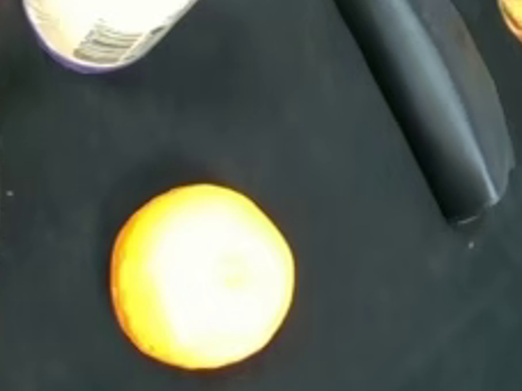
In camera coordinates, the orange @ [203, 251] has a depth of 28 cm.
The orange @ [203, 251] is approximately 7 cm in width.
